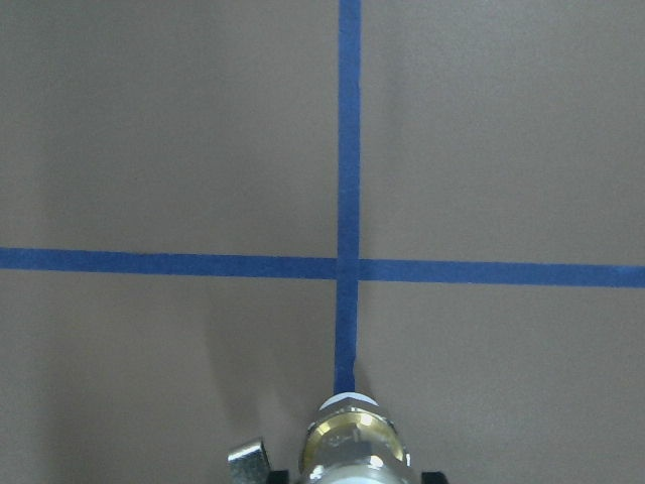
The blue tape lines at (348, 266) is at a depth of 8.6 inches.
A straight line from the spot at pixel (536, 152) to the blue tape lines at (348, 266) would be 4.0 inches long.
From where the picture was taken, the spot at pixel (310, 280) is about 8.6 inches away.
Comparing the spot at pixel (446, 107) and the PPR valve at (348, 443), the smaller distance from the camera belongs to the PPR valve at (348, 443).
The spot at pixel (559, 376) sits 8.6 inches from the camera.
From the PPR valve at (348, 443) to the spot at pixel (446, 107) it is 5.9 inches.
